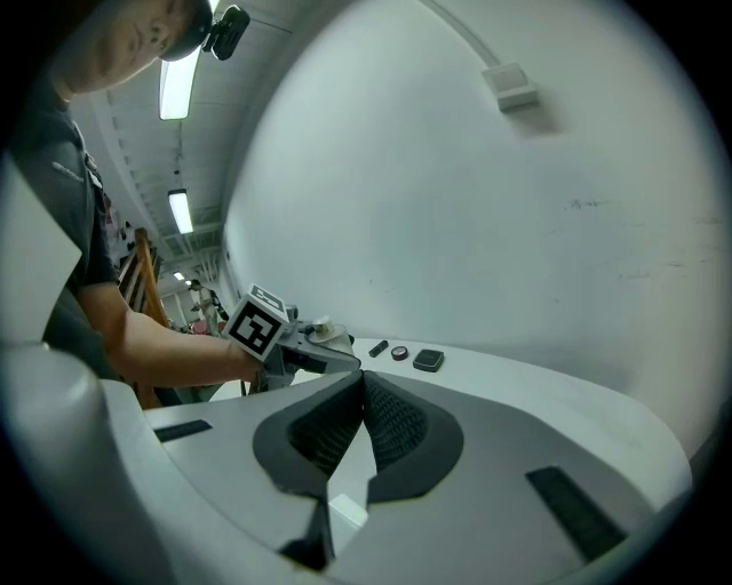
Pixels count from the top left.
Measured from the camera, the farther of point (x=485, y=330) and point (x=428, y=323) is point (x=428, y=323).
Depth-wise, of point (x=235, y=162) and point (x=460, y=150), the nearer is point (x=460, y=150).
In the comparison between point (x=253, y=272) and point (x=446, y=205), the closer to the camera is point (x=446, y=205).
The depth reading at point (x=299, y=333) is 0.26 m.
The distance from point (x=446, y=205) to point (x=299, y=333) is 0.41 m.
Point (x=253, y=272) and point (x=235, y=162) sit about 1.12 m from each other.
